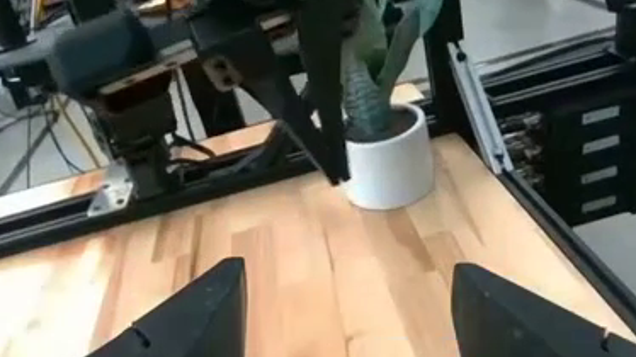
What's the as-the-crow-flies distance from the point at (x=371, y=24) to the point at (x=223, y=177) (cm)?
Looks like 26.8cm.
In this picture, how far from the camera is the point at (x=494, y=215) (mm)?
About 503mm.
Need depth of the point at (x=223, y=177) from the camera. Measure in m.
0.634m or so.
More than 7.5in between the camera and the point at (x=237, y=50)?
Yes
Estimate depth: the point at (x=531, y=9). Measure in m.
It's about 3.012m away.
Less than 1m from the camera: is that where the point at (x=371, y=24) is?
Yes
